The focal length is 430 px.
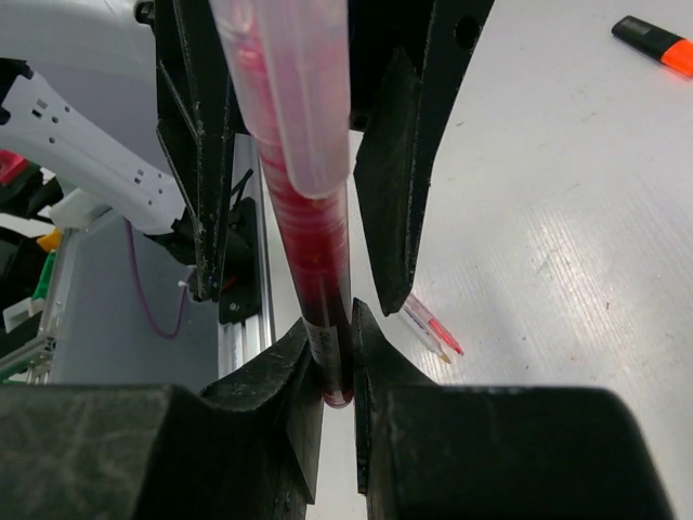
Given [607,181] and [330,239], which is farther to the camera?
[607,181]

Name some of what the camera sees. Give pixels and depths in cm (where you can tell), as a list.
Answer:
- thin dark-red pen (314, 217)
- black marker (655, 43): 42.9 cm

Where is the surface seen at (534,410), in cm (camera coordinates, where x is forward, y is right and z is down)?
(3.3, 1.4, 1.2)

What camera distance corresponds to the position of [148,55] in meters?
0.242

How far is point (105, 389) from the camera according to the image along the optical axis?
3.5 cm

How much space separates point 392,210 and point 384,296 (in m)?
0.025

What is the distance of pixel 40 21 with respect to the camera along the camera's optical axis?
0.798 ft

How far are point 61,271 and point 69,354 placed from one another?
9.60 inches

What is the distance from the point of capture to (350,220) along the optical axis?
22.09 inches

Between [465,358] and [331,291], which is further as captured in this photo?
[465,358]

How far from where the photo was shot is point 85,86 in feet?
2.212

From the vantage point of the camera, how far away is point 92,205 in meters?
0.910

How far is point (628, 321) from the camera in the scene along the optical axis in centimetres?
35.7

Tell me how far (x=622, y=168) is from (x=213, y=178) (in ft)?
1.406

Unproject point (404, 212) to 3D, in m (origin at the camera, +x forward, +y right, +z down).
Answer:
(0.118, 0.014, -0.013)

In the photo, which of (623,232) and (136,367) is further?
(136,367)

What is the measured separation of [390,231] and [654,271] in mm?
343

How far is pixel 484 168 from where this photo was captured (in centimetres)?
48.9
